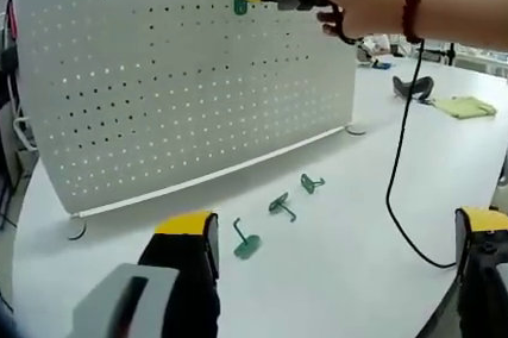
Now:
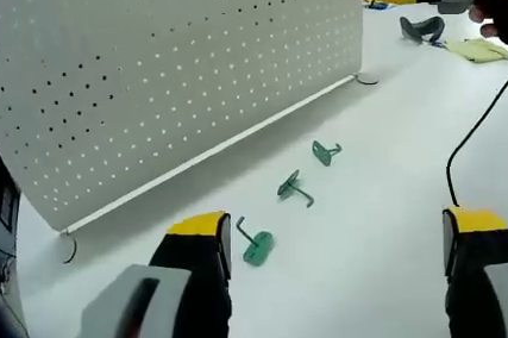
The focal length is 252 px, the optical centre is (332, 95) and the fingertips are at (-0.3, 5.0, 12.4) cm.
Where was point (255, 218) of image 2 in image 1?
[247, 225]
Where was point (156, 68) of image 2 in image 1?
[169, 102]
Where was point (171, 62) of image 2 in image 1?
[182, 99]
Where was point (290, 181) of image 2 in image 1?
[280, 201]
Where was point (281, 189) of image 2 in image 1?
[271, 206]
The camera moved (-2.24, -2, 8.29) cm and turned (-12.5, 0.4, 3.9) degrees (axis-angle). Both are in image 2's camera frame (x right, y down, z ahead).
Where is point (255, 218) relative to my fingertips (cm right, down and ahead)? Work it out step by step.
Match in image 1: (247, 225)
Lens distortion: too large to triangulate
Depth by eye ≈ 26.6 cm
Right of the camera ≈ -9.2 cm
Down from the camera ≈ 14.6 cm
Offset = (right, down, depth) − fingertips = (-9.2, 14.6, 26.6) − (-0.3, 5.0, 12.4) = (-8.9, 9.6, 14.2) cm
Would closing now pinch that exact spot? no
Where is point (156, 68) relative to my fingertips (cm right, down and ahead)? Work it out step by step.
Match in image 1: (169, 102)
Lens distortion: too large to triangulate
Depth by eye ≈ 25.7 cm
Right of the camera ≈ -22.0 cm
Down from the camera ≈ -3.4 cm
Offset = (right, down, depth) − fingertips = (-22.0, -3.4, 25.7) − (-0.3, 5.0, 12.4) = (-21.7, -8.4, 13.3) cm
Would closing now pinch that exact spot? no
